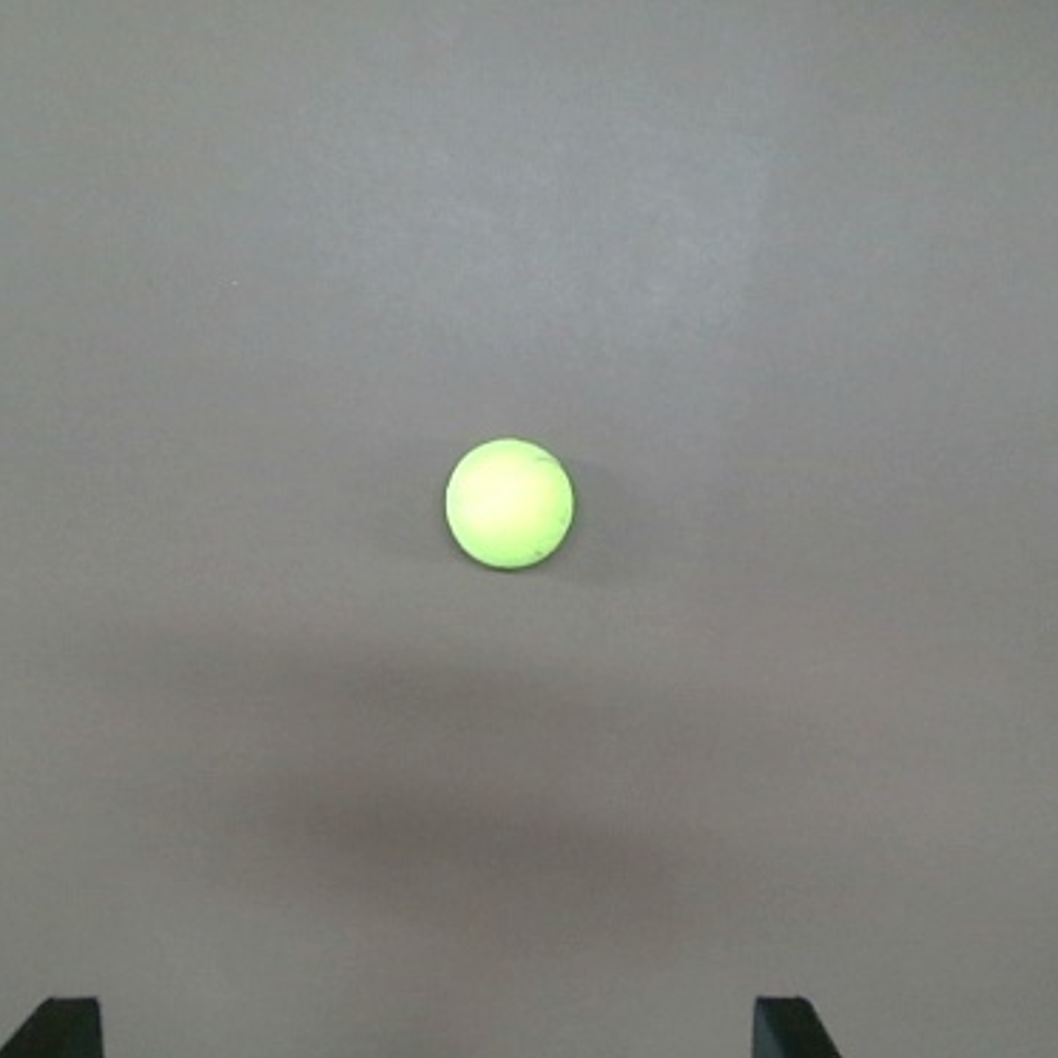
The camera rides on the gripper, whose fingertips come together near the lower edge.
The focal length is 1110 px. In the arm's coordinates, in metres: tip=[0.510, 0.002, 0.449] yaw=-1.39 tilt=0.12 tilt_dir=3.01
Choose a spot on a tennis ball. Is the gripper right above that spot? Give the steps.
Tennis ball: at (507, 487)
Spot straight below the gripper: (509, 559)
Offset right in the image ~ 0.001 m
Offset up in the image ~ 0.037 m
Image right, in the arm's axes = (cos(yaw), sin(yaw)) = (cos(-1.39), sin(-1.39)) = (0.180, -0.984)
Image up, in the arm's axes = (-sin(yaw), cos(yaw)) = (0.984, 0.180)
Move = offset right * image right + offset up * image up = 0.001 * (0.180, -0.984) + 0.037 * (0.984, 0.180) = (0.037, 0.006) m
New position = tip + move = (0.510, 0.002) + (0.037, 0.006) = (0.547, 0.008) m
Length of the move = sqrt(0.037**2 + 0.006**2) = 0.037 m
Lined up (within 0.02 m)? 0.037 >= 0.02, so no
